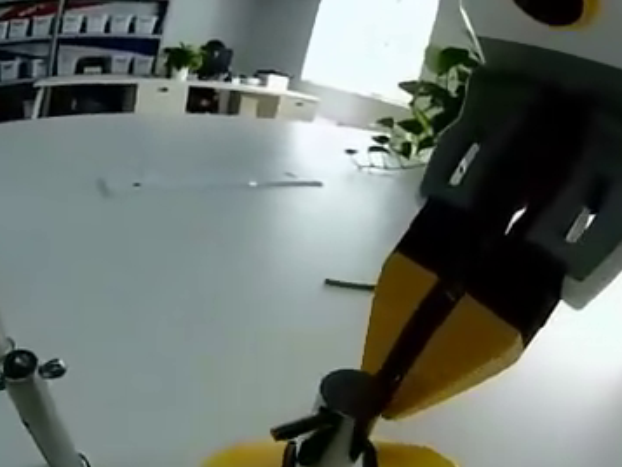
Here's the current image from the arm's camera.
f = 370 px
Prompt: Checking: how far is the spot at column 133, row 23 from my camera right now?
Response: The camera is separated from the spot at column 133, row 23 by 152.5 in.

Prompt: What's the depth to the spot at column 166, row 333?
Response: The depth at the spot at column 166, row 333 is 7.5 in.

Prompt: Need depth of the spot at column 349, row 366 from the camera.
Response: Measured from the camera, the spot at column 349, row 366 is 7.8 in away.

